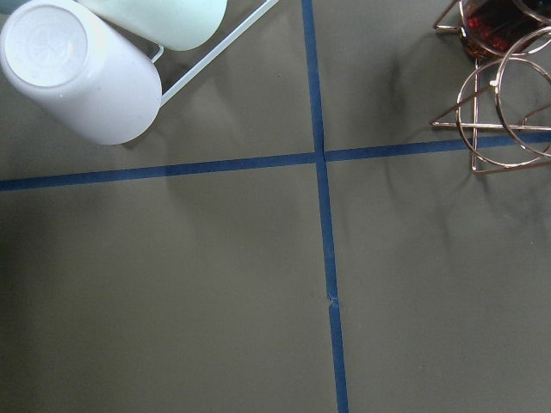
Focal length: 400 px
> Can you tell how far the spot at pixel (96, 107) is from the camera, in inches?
9.3 inches.
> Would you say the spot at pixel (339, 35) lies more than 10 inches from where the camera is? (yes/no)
Yes.
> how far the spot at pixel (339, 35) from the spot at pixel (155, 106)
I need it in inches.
7.5 inches.
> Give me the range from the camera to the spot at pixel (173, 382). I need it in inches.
14.8 inches.
